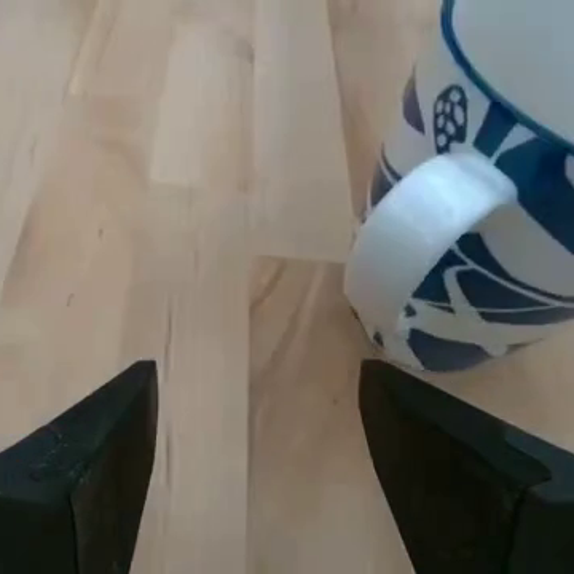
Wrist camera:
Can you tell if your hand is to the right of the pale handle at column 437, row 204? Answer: no
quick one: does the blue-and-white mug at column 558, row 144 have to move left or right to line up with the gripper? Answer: left
